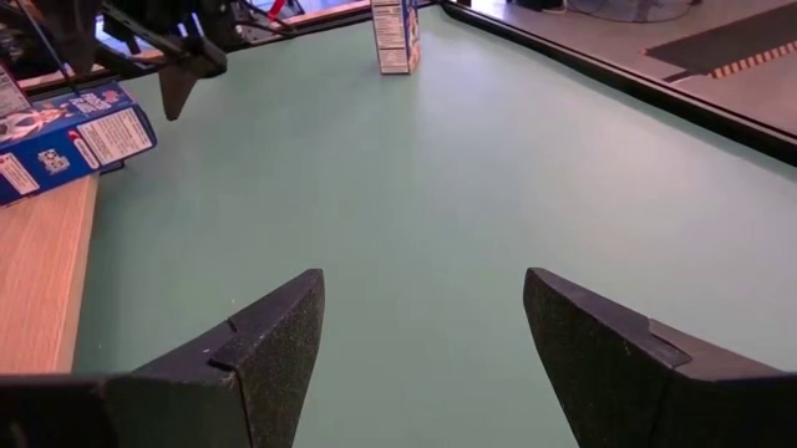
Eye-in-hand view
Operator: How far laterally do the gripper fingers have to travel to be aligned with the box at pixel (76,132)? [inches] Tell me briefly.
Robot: 11 inches to the left.
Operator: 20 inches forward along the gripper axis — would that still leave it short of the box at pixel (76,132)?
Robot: nope
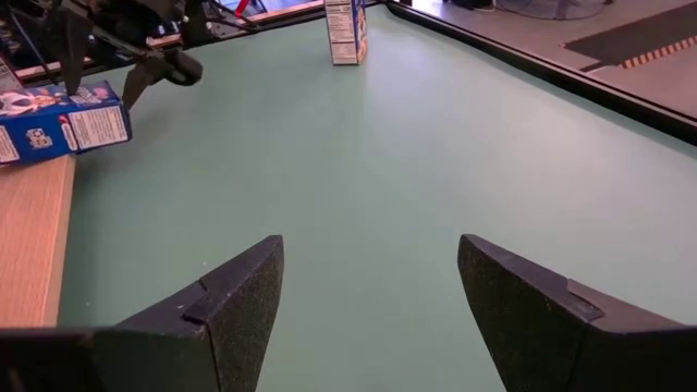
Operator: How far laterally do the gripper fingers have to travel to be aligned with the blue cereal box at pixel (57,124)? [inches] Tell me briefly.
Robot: 11 inches to the left.
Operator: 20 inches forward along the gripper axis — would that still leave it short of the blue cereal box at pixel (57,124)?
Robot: nope
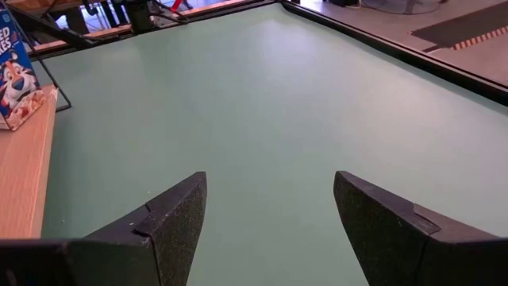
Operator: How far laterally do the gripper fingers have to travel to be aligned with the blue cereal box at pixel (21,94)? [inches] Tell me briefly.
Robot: 12 inches to the left.
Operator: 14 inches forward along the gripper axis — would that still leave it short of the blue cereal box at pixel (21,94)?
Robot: nope
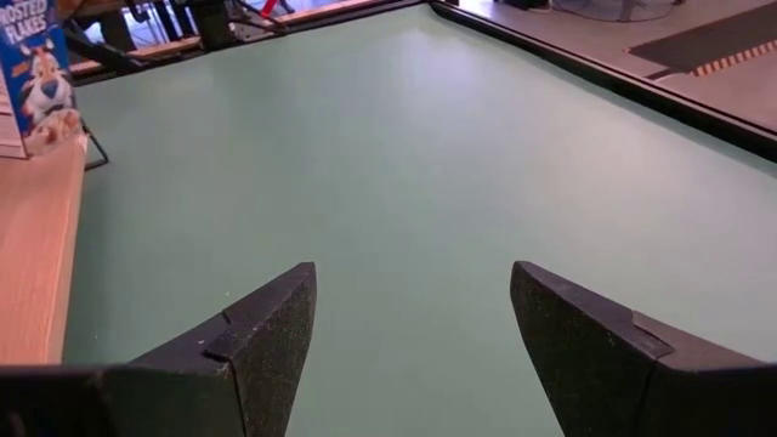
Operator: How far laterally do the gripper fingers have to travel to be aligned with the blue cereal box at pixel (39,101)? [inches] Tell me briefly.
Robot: 10 inches to the left.
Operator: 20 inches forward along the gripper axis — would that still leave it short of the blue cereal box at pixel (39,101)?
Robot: nope
